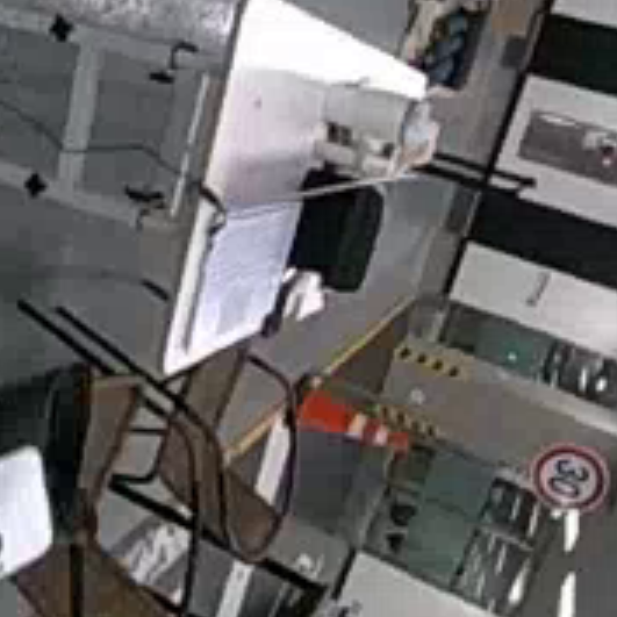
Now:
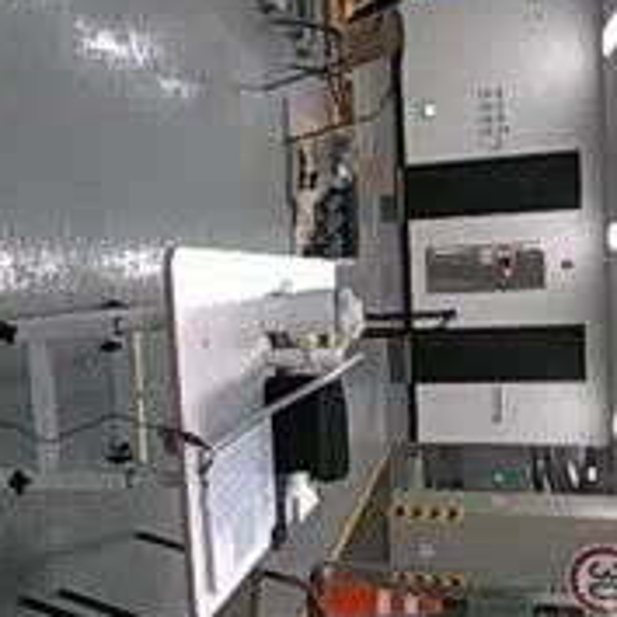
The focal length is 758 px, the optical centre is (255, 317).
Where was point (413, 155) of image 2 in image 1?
[562, 2]
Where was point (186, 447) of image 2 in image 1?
[201, 203]
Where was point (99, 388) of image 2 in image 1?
[152, 129]
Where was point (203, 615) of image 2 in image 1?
[169, 367]
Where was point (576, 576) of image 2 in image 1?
[543, 466]
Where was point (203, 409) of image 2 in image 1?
[233, 171]
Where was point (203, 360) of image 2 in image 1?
[250, 121]
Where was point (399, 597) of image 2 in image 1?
[373, 426]
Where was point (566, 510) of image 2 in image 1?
[562, 407]
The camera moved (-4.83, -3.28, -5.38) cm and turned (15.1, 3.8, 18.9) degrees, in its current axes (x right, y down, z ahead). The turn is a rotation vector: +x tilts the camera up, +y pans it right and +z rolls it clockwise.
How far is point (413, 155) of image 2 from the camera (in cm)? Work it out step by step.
In image 1: (562, 2)
Lens distortion: small
With the camera's turn undone = (562, 2) rotated by (-15.1, -3.8, -18.9) degrees = (408, 154)
Disparity in x = 408 − 413 = -5 px, too small to triangulate
Depth ≈ 898.9 cm
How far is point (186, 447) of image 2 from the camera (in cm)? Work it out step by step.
In image 1: (201, 203)
Lens distortion: small
With the camera's turn undone = (201, 203) rotated by (-15.1, -3.8, -18.9) degrees = (149, 433)
Disparity in x = 149 − 186 = -37 px
Pixels from centre = 149 − 255 = -106 px
Depth = (focal length × move right − pixels from centre × move ahead) / disparity = (758 × (-4.83) − (-106) × (-5.38)) / (-37) = (-3661.14 − 570.28) / (-37) = -4231.42 / (-37) = 114.4 cm
